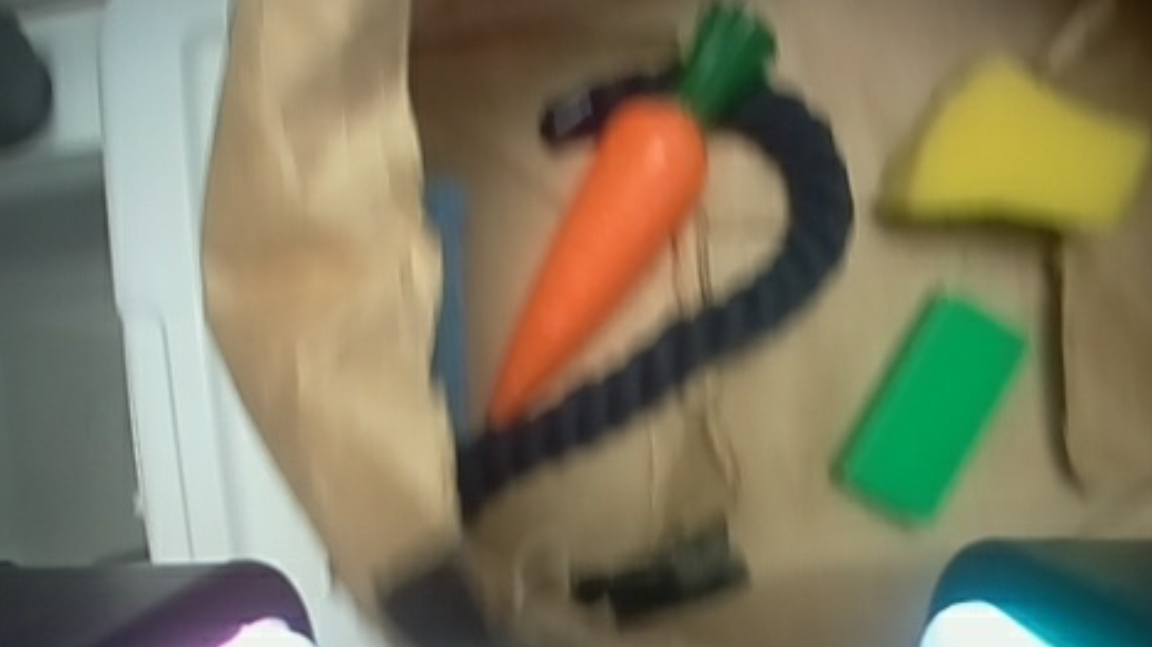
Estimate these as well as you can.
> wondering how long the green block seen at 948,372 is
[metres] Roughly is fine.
about 0.06 metres
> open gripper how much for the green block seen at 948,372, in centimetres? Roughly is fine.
about 3 centimetres
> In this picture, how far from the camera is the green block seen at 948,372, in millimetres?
about 223 millimetres
